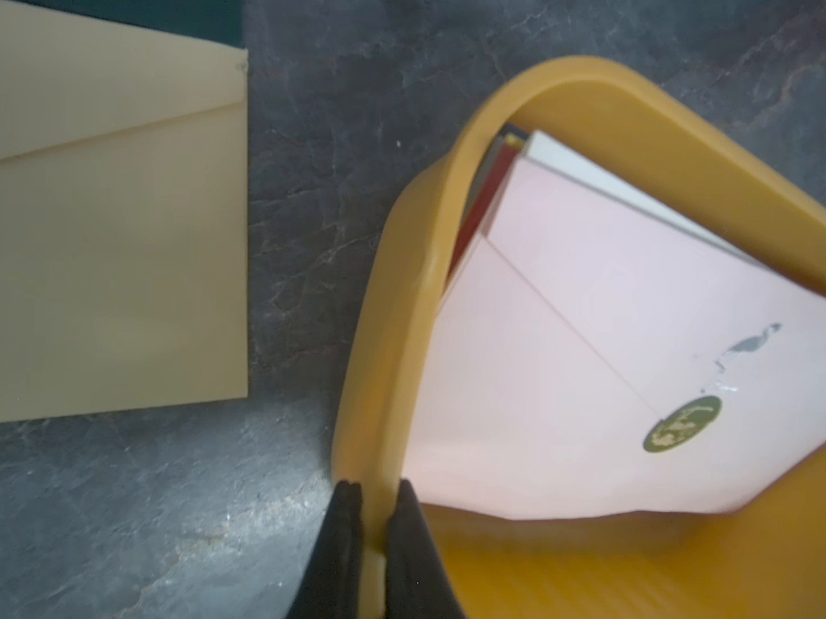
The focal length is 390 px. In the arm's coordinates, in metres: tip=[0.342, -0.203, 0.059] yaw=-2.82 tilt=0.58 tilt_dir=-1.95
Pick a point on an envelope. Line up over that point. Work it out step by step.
Envelope: pixel (36, 140)
Going straight down, the gripper lands at: (318, 418)
Error right in the picture ≈ -0.080 m
Error up in the picture ≈ 0.087 m
Picture right, in the arm's axes = (cos(yaw), sin(yaw)) = (cos(-2.82), sin(-2.82)) = (-0.949, -0.316)
Picture up, in the arm's axes = (-sin(yaw), cos(yaw)) = (0.316, -0.949)
Move = error right × picture right + error up × picture up = -0.080 × (-0.949, -0.316) + 0.087 × (0.316, -0.949) = (0.103, -0.057) m
Target = tip + move = (0.342, -0.203) + (0.103, -0.057) = (0.445, -0.260) m
Distance to move = √(0.103² + (-0.057)²) = 0.118 m
Lined up already (within 0.02 m)? 0.118 ≥ 0.02, so no
